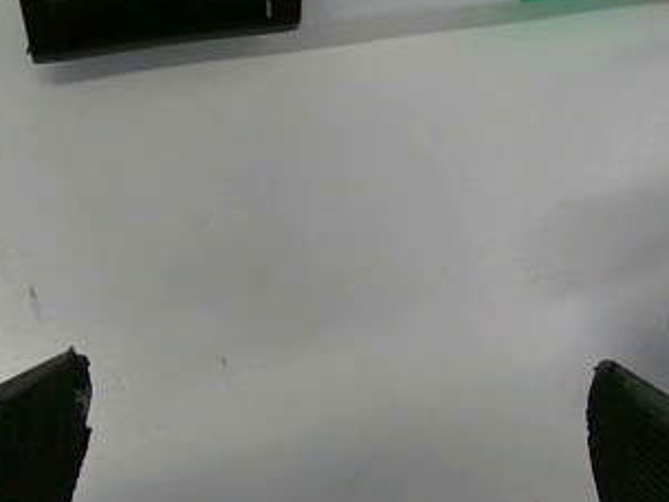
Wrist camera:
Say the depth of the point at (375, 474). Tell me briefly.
It's roughly 0.390 m from the lens.
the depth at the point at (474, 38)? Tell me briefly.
Estimated at 0.460 m.
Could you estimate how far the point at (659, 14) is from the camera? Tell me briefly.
The depth is 0.499 m.
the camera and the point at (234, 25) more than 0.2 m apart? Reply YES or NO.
YES
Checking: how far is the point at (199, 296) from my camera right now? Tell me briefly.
I'd estimate 0.389 m.
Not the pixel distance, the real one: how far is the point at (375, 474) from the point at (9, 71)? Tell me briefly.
I get 0.244 m.
